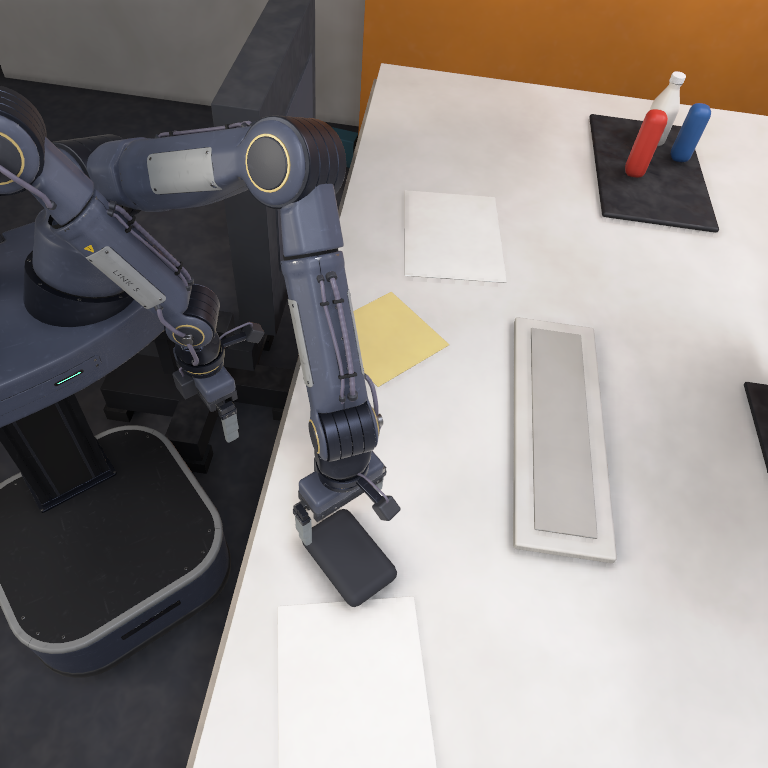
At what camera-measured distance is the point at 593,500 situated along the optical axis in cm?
109.0

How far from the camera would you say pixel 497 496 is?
1.106 metres

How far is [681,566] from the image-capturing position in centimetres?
105.3

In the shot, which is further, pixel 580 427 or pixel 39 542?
pixel 39 542

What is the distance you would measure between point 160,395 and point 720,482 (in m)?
1.444

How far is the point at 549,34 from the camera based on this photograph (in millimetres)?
2203

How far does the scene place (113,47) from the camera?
117.05 inches

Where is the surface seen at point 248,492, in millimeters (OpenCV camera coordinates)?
(-385, 308, 1901)

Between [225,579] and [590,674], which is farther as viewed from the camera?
[225,579]

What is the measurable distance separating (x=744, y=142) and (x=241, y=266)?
57.46 inches

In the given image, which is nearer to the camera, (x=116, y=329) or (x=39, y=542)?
(x=116, y=329)

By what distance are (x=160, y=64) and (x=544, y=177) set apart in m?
2.136

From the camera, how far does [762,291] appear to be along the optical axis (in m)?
1.479

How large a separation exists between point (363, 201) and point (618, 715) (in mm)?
1159

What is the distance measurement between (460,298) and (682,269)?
53.0 centimetres

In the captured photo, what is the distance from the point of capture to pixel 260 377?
1.983 m

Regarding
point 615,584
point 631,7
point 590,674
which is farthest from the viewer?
point 631,7

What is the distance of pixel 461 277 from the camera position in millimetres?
1428

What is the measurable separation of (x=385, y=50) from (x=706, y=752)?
221.1cm

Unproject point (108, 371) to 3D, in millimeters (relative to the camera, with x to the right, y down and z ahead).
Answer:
(-414, -19, 1007)

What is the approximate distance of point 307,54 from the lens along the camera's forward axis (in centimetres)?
139.6

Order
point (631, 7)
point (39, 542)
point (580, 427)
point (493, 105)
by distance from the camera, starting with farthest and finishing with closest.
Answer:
point (631, 7), point (493, 105), point (39, 542), point (580, 427)

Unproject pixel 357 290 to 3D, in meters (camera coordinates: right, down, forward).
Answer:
(-0.055, -0.193, 1.383)
